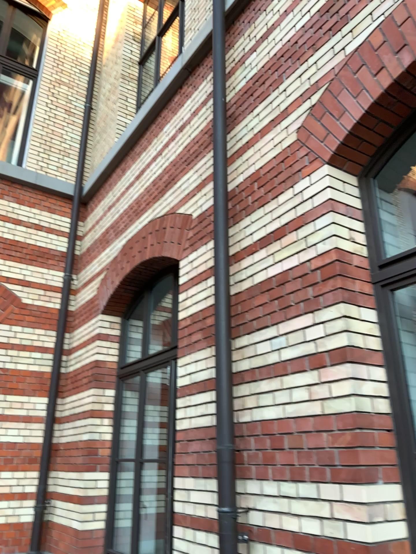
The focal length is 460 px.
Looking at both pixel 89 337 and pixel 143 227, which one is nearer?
pixel 143 227

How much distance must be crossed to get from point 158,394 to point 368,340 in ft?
7.60

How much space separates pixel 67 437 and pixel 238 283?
8.84 ft

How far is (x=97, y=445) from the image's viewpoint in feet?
14.8

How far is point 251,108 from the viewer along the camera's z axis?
10.5 ft

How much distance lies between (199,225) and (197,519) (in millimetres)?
1940

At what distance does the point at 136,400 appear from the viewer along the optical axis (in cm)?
474

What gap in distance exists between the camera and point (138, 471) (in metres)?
4.48

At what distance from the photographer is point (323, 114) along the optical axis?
254cm

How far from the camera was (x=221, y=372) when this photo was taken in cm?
256

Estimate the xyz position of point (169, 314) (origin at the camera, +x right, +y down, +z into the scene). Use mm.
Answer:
(-331, 370, 4008)

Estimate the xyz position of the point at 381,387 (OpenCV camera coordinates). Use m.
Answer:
(0.79, 0.53, 2.09)

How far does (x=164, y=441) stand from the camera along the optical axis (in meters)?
3.67

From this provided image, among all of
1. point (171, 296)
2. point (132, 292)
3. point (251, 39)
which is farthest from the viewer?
point (132, 292)

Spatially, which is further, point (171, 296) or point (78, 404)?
point (78, 404)

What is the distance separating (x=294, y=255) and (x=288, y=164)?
1.92 feet

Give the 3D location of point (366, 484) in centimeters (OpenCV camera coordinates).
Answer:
(67, 89, 193)

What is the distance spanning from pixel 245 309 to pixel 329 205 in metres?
0.76

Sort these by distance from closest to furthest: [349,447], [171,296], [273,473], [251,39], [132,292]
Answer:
[349,447] < [273,473] < [251,39] < [171,296] < [132,292]

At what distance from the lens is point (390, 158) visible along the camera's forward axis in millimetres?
2648

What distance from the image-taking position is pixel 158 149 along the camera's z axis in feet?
14.7

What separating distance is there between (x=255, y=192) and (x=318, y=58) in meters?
0.85

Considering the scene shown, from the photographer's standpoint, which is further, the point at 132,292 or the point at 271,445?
the point at 132,292
